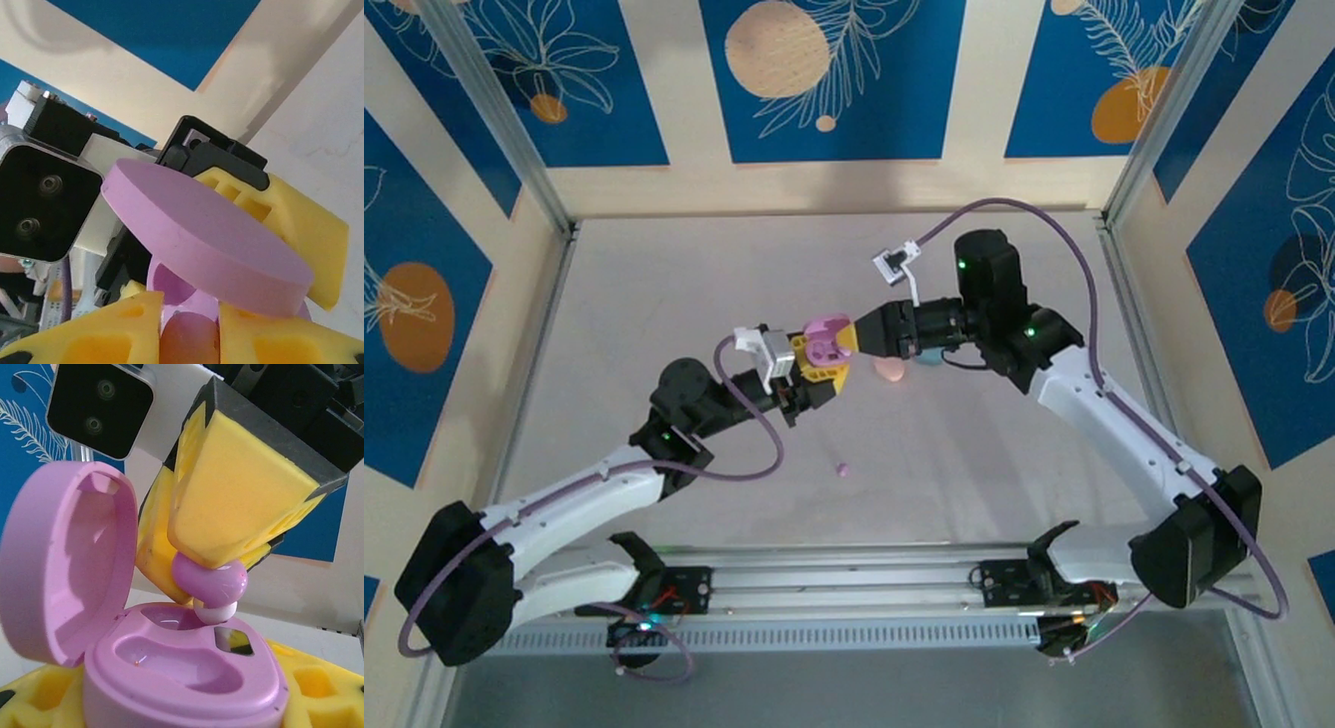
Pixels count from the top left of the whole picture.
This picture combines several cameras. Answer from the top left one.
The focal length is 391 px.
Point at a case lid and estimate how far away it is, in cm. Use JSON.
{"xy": [203, 230], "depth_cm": 7.4}
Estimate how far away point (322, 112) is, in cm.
60.0
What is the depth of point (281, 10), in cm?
66.5
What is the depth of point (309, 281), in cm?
7.6
